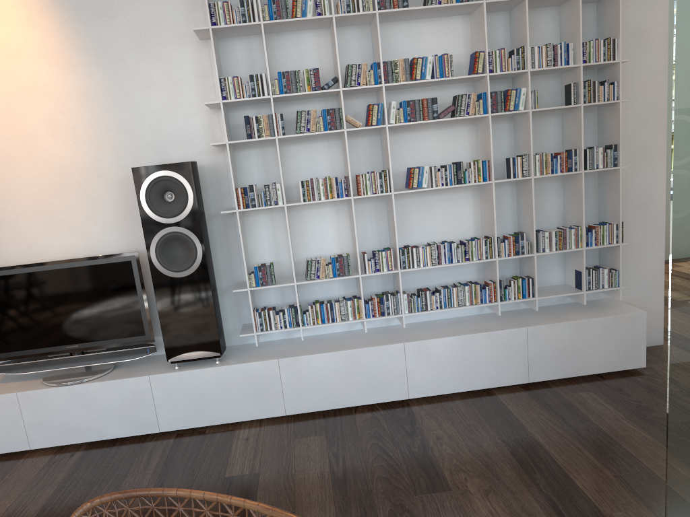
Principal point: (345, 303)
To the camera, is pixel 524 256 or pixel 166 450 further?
pixel 524 256

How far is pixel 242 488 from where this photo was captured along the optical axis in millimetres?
2437

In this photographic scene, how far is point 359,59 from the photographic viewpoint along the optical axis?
3.04 meters

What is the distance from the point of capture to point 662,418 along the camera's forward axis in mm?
2638

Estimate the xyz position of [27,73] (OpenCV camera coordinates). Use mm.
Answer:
(-1560, -1128, 2925)

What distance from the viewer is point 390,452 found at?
2604mm

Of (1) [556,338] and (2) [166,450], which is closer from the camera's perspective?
(2) [166,450]

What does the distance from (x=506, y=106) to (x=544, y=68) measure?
25 centimetres

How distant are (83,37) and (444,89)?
1.82 meters

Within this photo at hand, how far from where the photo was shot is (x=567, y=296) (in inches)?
134

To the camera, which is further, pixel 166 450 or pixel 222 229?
pixel 222 229

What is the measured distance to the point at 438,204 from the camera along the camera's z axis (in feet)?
10.6

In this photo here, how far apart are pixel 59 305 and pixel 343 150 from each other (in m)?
1.64

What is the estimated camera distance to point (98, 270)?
9.76 ft

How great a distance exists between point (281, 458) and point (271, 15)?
2.03m

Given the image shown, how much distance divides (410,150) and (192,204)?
1.17 m

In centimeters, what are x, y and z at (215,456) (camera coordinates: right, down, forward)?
(-59, 70, 274)

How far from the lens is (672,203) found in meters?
1.04

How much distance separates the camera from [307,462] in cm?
259

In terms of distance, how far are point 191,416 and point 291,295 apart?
0.83 metres

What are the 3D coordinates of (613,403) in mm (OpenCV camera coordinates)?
(1278, 478, 2835)
